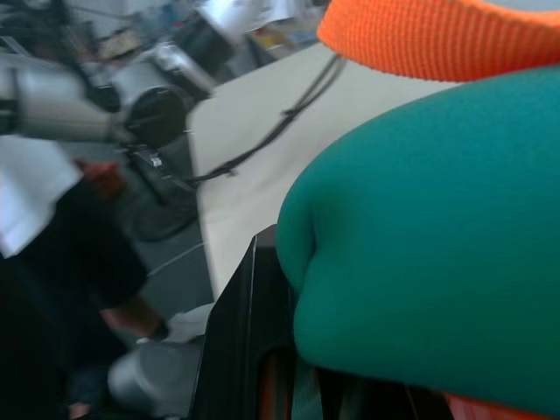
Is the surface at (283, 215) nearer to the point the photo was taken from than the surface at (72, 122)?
Yes.
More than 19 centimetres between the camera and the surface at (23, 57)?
Yes.
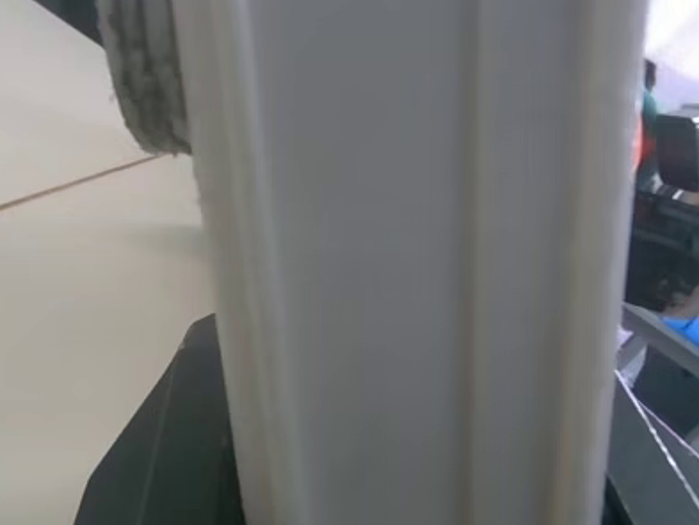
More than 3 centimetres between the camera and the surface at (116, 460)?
Yes.
